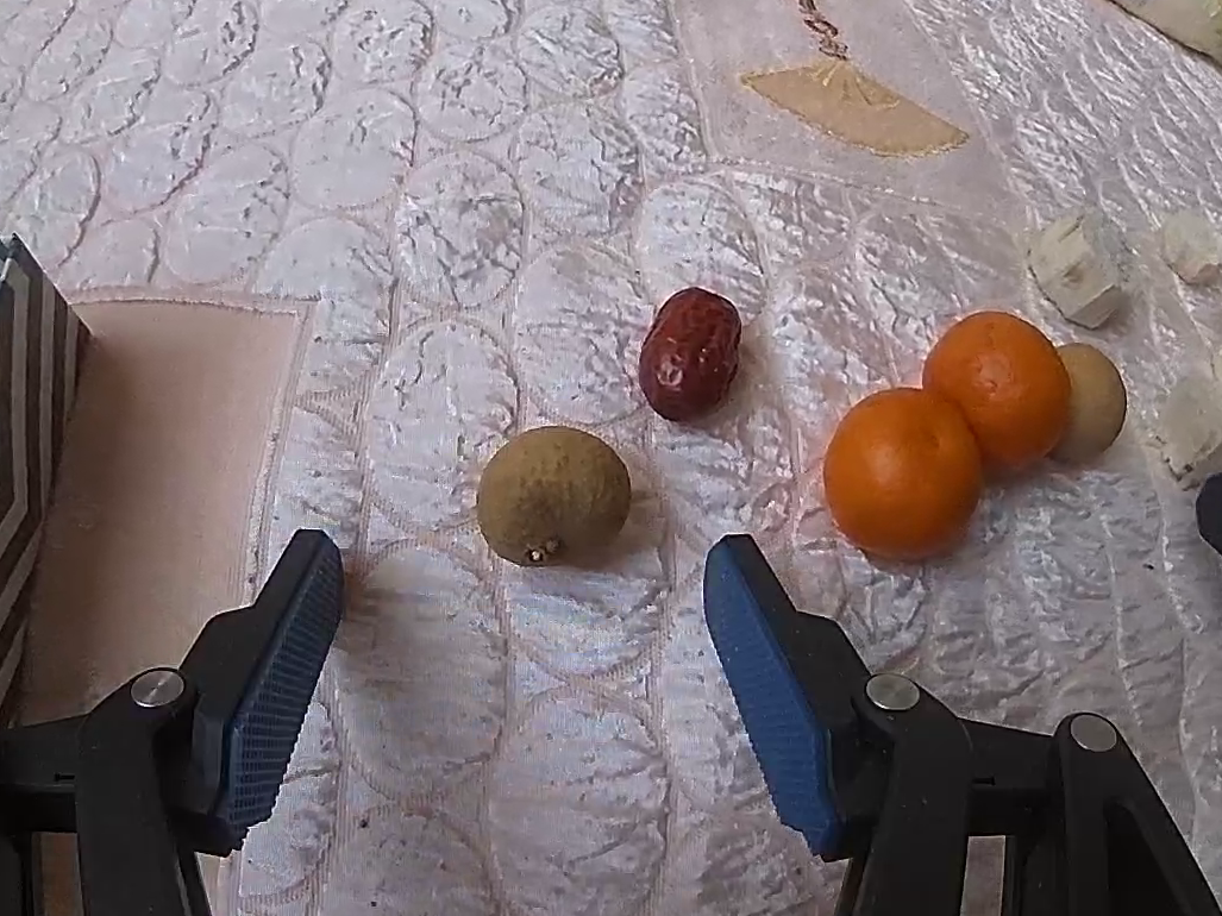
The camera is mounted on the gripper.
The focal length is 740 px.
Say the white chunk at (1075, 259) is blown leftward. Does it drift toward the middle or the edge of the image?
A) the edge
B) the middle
B) the middle
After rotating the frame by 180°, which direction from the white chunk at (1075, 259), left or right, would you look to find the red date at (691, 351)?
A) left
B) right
B) right
